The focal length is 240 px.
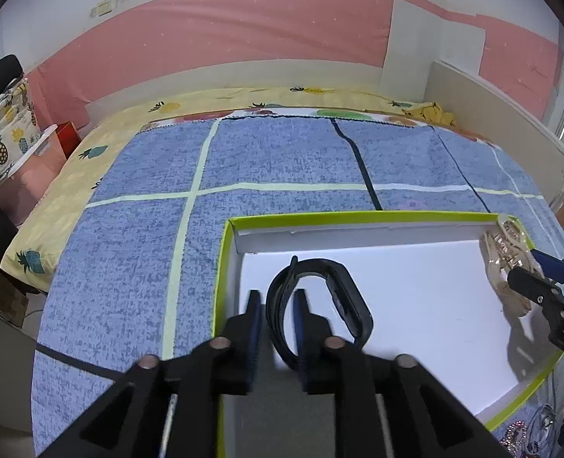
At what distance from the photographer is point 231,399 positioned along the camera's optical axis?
96 mm

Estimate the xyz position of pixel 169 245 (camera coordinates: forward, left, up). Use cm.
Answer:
(16.2, 8.3, -1.2)

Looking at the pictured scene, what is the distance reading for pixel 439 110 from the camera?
34.35 inches

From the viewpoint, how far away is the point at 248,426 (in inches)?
3.49

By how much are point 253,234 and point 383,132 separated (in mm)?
241

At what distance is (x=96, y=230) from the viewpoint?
16.9 centimetres

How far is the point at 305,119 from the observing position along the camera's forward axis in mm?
291

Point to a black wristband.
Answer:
(351, 302)

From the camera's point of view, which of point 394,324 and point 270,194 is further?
point 270,194

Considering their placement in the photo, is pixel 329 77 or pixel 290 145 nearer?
pixel 290 145

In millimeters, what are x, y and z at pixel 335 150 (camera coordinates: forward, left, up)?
(239, -57, 83)

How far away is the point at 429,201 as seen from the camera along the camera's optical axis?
0.667 ft

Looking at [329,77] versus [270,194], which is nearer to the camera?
[270,194]

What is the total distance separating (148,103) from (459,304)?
4.725ft

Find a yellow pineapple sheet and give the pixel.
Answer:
(67, 171)

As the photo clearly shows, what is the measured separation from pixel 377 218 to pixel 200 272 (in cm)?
12.2

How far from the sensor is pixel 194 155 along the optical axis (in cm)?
23.6

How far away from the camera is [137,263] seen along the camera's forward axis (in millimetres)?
150

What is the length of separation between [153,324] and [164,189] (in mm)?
128
